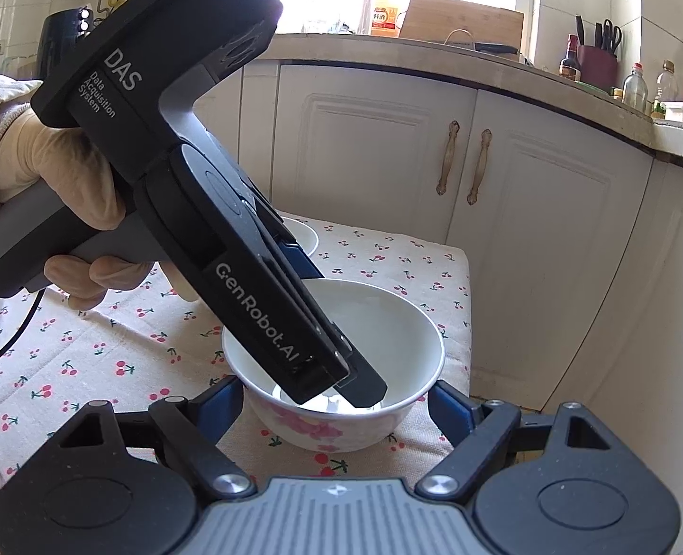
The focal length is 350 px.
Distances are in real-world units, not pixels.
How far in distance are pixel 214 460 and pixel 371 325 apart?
137mm

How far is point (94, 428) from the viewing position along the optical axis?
0.220ft

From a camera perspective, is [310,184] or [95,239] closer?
[95,239]

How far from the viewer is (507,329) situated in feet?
2.29

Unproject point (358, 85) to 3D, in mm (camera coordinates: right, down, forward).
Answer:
(32, -355, 584)

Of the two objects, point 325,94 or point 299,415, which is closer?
point 299,415

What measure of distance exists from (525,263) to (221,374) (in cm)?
60.8

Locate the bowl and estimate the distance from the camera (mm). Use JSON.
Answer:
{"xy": [400, 346], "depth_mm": 179}

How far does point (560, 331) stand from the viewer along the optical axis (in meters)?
0.65

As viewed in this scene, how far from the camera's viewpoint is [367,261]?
0.37 metres

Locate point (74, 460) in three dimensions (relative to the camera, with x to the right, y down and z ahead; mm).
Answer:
(-52, 35, 47)

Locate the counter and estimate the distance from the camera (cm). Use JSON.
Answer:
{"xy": [562, 93], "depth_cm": 43.4}

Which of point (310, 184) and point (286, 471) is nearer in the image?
point (286, 471)

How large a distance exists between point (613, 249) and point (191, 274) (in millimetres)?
740

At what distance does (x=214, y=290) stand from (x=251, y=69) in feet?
2.31

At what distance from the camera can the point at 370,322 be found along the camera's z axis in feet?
0.63

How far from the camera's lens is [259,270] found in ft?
0.28

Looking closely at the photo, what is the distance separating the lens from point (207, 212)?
0.256 feet

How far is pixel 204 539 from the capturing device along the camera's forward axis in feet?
0.12
